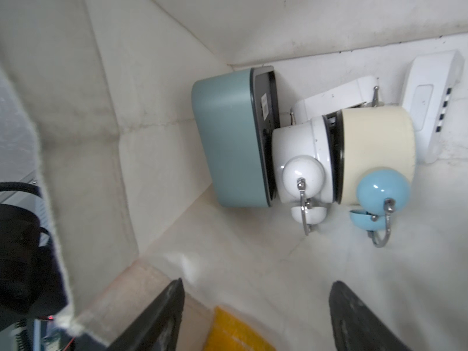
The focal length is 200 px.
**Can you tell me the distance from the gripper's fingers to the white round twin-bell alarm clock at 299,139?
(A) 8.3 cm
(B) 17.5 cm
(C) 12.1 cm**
C

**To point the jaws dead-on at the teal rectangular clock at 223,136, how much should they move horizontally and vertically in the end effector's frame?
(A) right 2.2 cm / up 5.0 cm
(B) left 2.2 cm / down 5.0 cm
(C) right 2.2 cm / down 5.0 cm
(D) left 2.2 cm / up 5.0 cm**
D

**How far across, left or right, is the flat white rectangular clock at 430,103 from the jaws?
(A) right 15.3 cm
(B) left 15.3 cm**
A

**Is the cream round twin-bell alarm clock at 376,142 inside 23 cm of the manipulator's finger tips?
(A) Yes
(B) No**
A

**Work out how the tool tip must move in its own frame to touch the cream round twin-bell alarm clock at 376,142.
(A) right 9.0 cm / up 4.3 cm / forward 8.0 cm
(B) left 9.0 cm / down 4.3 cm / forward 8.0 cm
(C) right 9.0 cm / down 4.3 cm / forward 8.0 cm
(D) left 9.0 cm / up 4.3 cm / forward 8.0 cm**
A

